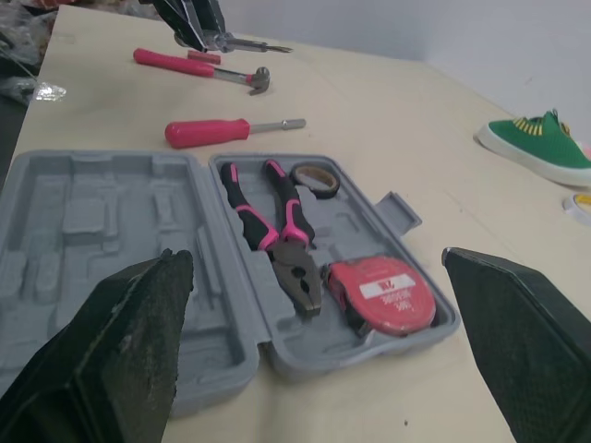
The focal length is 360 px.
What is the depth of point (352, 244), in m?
0.260
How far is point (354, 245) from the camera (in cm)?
25.8
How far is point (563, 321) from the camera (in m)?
0.060
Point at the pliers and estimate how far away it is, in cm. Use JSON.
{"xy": [294, 267], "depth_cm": 22.4}
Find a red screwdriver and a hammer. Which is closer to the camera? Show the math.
Red screwdriver: pixel (183, 134), depth ≈ 32.6 cm
Hammer: pixel (259, 80), depth ≈ 48.8 cm
Compare the depths: 32.6 < 48.8
Closer to the camera: red screwdriver
